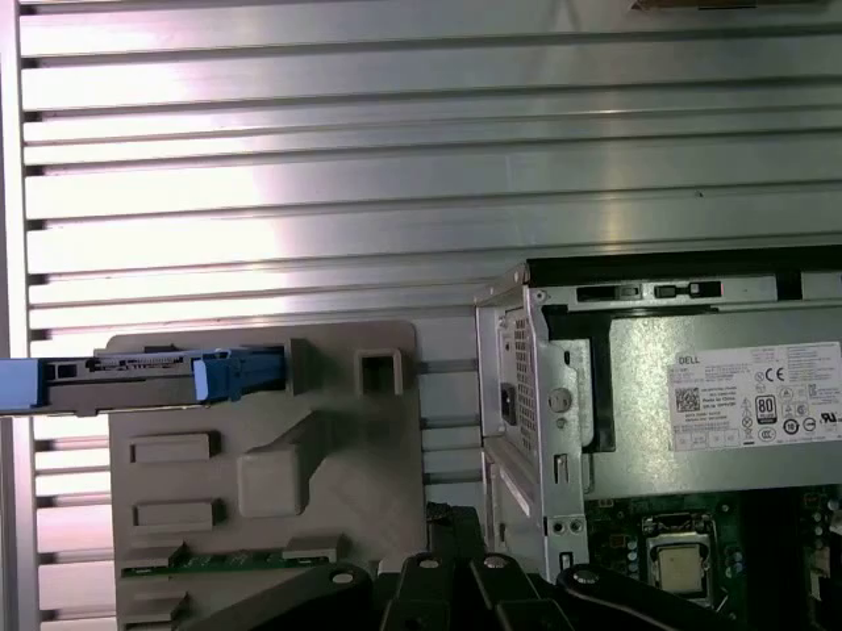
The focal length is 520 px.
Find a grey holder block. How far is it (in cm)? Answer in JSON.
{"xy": [194, 515], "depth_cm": 35.1}
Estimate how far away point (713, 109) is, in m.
0.388
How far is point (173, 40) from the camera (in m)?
0.378
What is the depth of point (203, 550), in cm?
35.9
